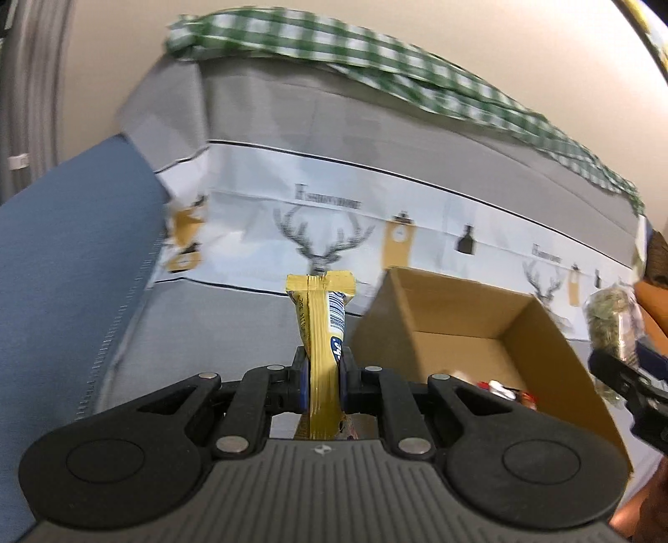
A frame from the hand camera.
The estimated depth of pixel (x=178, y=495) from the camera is 1.6 inches.
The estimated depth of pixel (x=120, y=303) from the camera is 12.0 inches.
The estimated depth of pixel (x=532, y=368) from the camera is 15.5 inches.
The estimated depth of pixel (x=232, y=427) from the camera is 2.6 inches.
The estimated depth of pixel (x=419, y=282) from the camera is 15.0 inches.
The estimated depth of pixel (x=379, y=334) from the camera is 13.6 inches.
